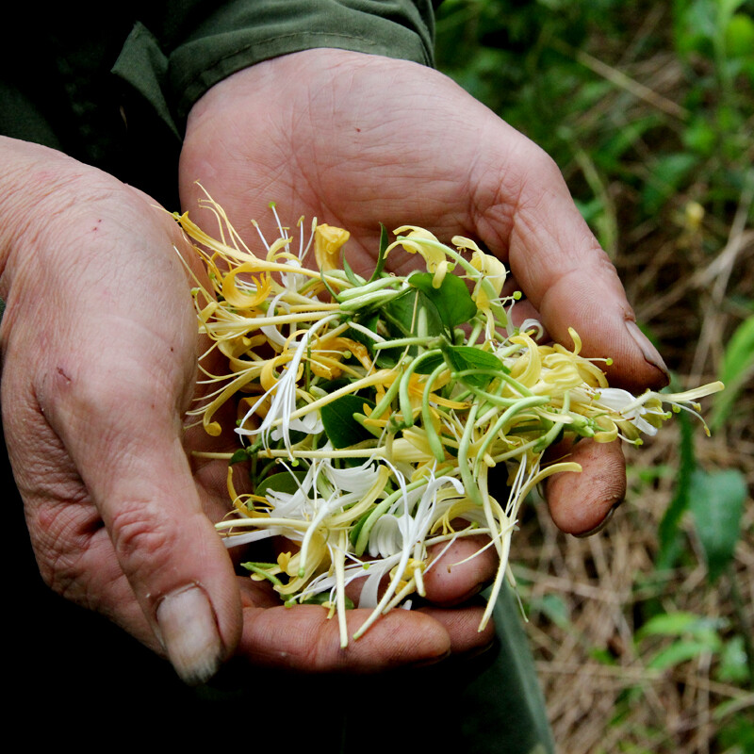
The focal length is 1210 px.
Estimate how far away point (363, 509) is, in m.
0.28
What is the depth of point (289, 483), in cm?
28.9
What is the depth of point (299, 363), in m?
0.29
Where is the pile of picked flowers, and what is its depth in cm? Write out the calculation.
Location: (387, 406)
Edges: (203, 357), (696, 410)
Size in pixels = √((696 - 203)² + (410 - 357)²) = 496 px
Real size ≈ 11.8 cm
Depth = focal length · real size / size in pixels = 1210 · 11.8 / 496 = 28.8 cm
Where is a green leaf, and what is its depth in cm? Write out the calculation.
Location: (678, 499)
Edges: (664, 569), (687, 415)
Size in pixels = √((687 - 664)² + (569 - 415)²) = 156 px
Real size ≈ 4.7 cm
Depth = focal length · real size / size in pixels = 1210 · 4.7 / 156 = 36.5 cm
